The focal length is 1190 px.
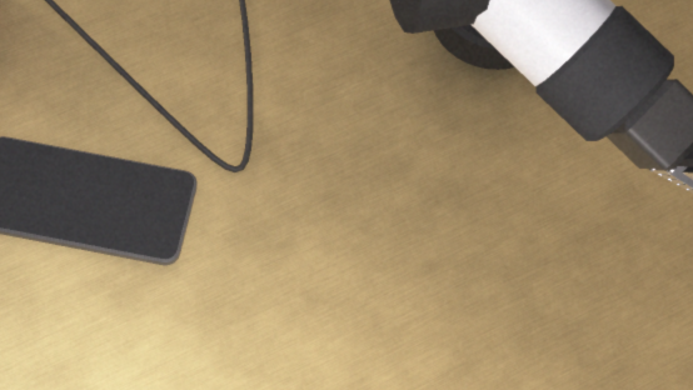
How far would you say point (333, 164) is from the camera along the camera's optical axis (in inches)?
34.80

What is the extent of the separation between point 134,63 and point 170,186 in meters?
0.116

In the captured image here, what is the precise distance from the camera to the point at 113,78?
90.1 cm

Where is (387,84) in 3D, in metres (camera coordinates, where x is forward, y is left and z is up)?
(0.921, -0.031, 0.085)

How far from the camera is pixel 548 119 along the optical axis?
919 millimetres

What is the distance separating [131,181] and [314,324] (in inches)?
6.61

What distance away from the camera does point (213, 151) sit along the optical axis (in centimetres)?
87.9

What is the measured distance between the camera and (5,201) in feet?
2.742

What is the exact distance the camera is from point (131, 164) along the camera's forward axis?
2.818 feet

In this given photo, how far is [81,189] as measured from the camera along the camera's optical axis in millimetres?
846

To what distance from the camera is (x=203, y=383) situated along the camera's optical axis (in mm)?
797

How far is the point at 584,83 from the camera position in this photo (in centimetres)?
58.9

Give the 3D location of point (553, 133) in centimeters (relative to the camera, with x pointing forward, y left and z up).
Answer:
(91.4, -15.7, 4.7)

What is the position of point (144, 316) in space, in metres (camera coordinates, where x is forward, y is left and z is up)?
(0.814, 0.139, -0.084)
